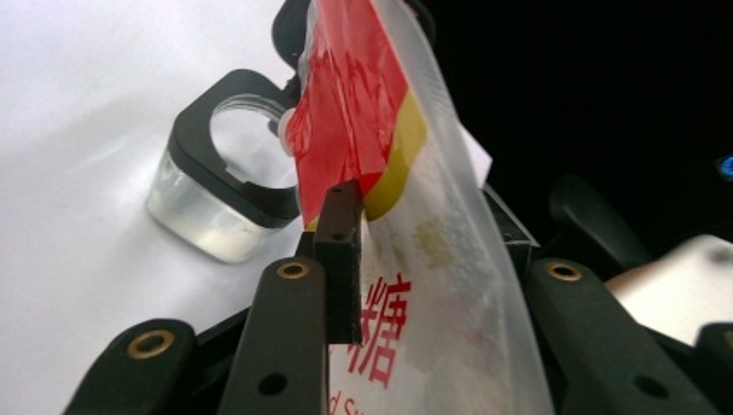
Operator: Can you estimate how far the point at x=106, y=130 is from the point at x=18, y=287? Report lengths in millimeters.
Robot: 99 mm.
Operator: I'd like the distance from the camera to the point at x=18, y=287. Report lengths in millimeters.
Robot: 176 mm.
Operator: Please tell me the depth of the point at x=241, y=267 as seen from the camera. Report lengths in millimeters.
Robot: 245 mm.
